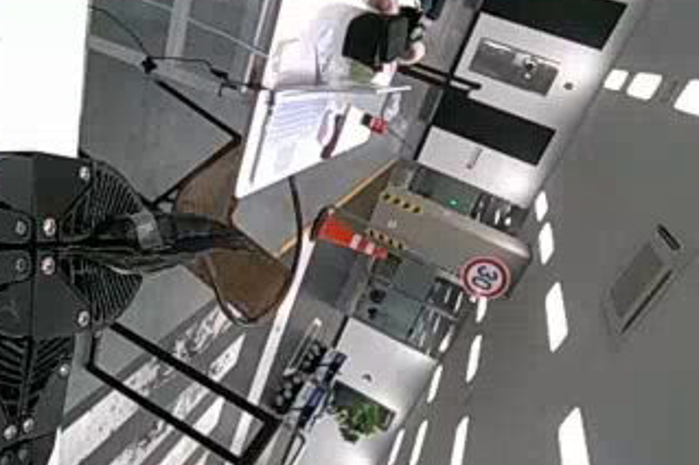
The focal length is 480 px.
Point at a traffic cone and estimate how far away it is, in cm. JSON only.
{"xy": [338, 233], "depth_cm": 497.6}
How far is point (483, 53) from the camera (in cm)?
779.0
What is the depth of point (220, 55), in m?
2.042
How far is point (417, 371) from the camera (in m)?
9.470
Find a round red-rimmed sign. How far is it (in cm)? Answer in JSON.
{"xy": [487, 275], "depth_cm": 487.7}
